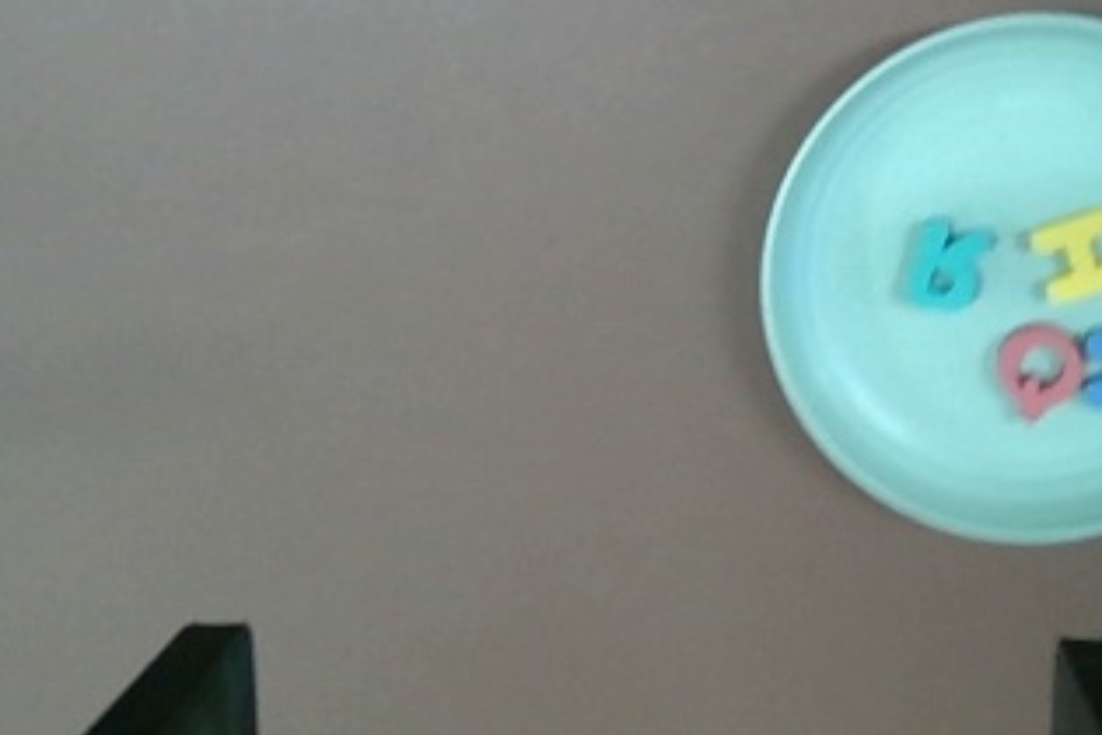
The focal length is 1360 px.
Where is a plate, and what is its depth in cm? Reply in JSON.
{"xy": [1037, 264], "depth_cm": 52.0}
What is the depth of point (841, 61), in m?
0.517
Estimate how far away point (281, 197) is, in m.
0.543
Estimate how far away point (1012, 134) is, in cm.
51.3
